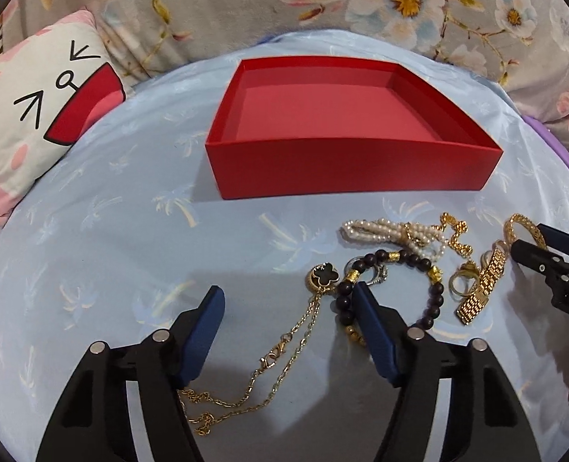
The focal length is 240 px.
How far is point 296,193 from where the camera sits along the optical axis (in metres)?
0.17

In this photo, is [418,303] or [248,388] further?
[418,303]

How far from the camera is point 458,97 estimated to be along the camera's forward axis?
0.936 ft

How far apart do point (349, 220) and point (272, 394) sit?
0.375 ft

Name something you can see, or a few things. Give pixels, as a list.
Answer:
- gold chain necklace (282, 357)

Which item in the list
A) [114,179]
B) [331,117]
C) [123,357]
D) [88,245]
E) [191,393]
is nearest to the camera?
[123,357]

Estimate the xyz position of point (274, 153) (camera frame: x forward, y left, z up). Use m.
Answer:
(0.138, 0.006, 0.047)

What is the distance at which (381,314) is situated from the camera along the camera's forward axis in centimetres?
8.6

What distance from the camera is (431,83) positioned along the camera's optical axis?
29.1 cm

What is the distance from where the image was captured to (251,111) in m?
0.25

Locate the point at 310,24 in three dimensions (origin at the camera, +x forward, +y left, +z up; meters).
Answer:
(0.328, -0.049, 0.397)

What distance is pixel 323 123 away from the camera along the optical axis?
0.23 metres

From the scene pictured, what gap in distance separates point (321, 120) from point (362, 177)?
113 mm

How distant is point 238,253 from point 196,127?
0.19 metres

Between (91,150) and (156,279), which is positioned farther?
(91,150)

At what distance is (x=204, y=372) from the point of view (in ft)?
0.32

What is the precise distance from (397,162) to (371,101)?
0.18 metres

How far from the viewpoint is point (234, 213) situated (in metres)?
0.16
